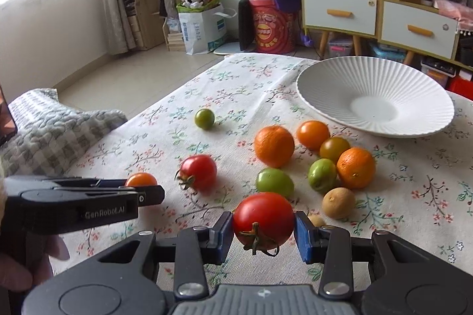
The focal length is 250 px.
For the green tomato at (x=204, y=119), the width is 2.8 cm.
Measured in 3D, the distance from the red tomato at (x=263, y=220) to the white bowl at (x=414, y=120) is 24.6 cm.
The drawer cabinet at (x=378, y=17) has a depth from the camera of 90.9 cm.
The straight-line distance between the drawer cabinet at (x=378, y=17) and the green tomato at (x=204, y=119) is 104.4 cm.
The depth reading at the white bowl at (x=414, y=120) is 26.1 cm.
